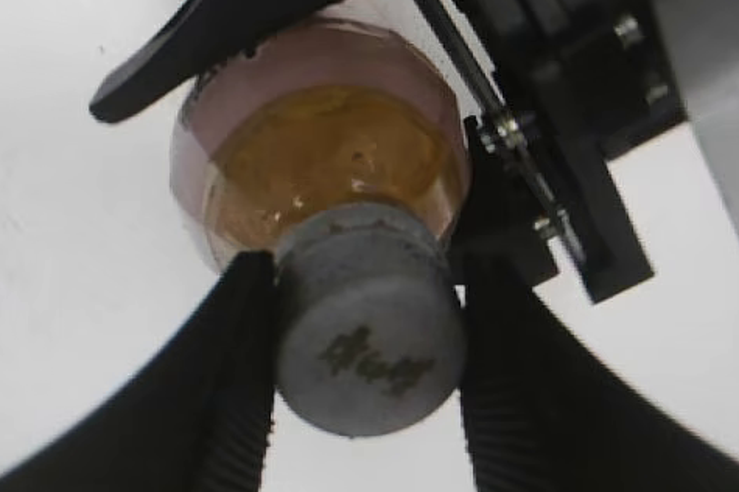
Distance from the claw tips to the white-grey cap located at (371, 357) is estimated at 1.8 cm.
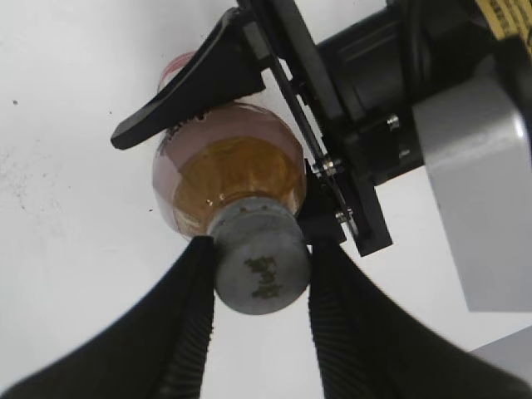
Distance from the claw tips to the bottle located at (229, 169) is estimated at 3.6 cm.
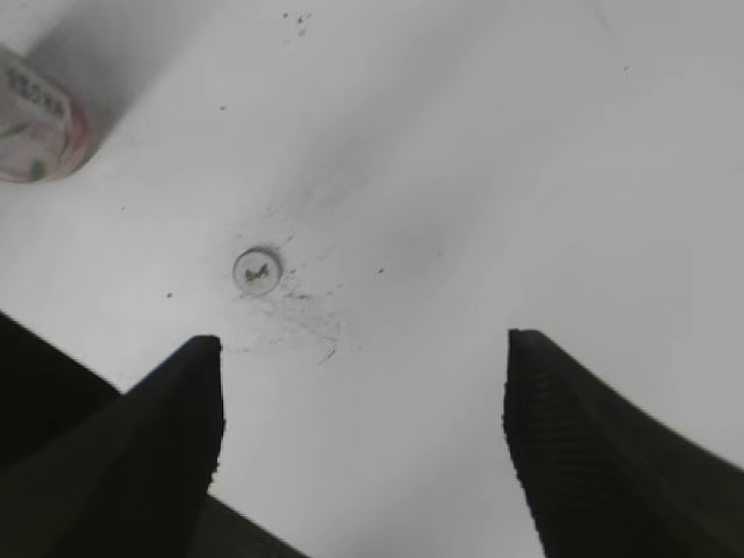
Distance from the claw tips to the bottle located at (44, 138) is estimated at 24.3 cm.
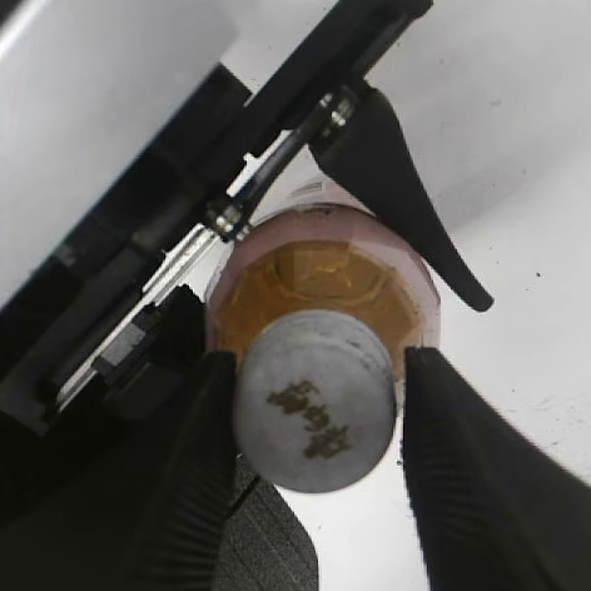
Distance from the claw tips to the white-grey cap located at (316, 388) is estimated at 1.8 cm.
